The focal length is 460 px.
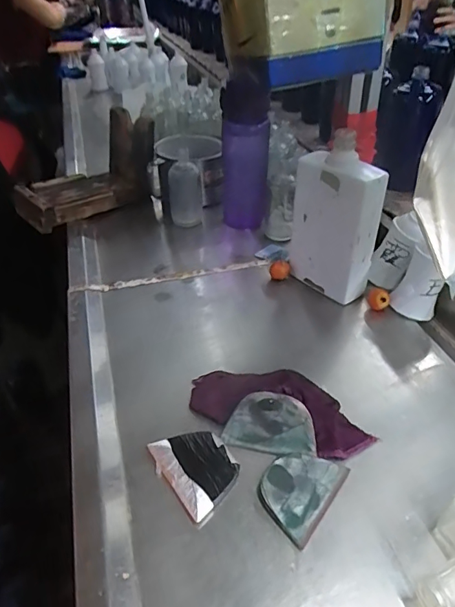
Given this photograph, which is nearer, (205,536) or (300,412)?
(205,536)

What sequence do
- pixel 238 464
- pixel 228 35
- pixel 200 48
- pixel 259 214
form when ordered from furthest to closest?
pixel 200 48, pixel 259 214, pixel 228 35, pixel 238 464

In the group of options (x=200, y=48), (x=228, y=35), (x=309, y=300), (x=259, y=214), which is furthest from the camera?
(x=200, y=48)

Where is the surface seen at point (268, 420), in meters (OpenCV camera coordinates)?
(0.039, 0.111, 0.439)

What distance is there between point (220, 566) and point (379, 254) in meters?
0.435

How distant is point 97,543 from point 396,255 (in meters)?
0.475

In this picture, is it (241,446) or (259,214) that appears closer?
(241,446)

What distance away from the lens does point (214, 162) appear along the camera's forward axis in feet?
2.626

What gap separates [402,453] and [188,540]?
0.212 meters

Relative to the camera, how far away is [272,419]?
439 millimetres

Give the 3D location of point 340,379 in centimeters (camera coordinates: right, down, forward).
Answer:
(12.8, 8.6, 52.9)

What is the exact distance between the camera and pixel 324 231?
0.592 m

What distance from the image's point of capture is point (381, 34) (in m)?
0.504

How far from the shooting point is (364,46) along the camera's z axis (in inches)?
19.81

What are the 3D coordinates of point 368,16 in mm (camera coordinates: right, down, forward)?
(146, -297, 482)

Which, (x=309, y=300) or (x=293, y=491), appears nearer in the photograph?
(x=293, y=491)

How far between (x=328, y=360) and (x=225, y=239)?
0.929 feet

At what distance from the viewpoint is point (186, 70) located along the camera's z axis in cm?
152.4

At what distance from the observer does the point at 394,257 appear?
608 mm

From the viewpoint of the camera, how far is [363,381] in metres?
0.515

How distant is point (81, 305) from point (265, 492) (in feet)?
1.124

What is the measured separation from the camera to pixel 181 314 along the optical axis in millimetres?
597

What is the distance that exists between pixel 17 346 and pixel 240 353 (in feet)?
3.383
